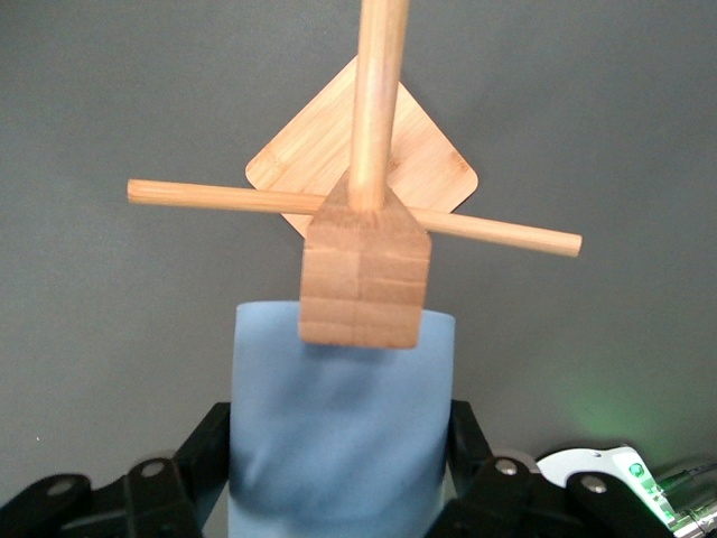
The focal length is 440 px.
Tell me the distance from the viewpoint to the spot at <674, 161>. The depth is 41.2 centimetres.
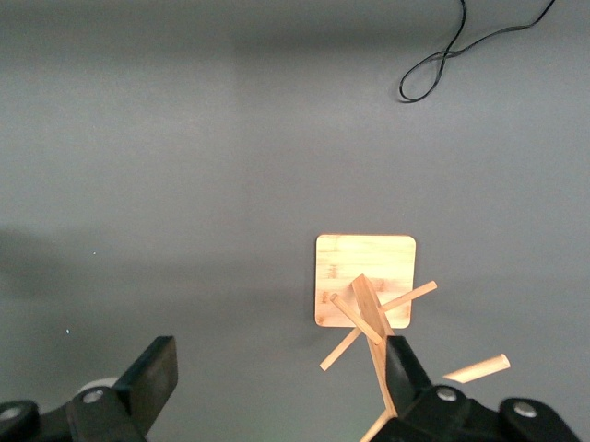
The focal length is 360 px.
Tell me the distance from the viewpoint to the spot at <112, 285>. The depth is 61.8 centimetres.
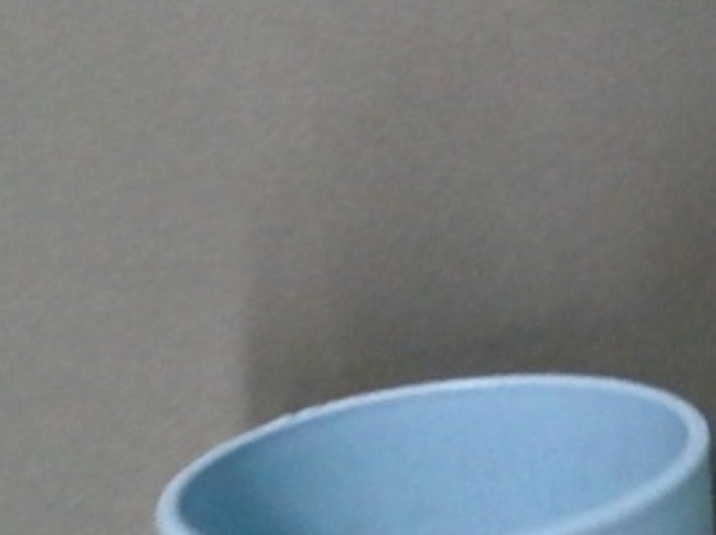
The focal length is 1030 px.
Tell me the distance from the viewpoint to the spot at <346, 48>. The depth is 18.3 centimetres.
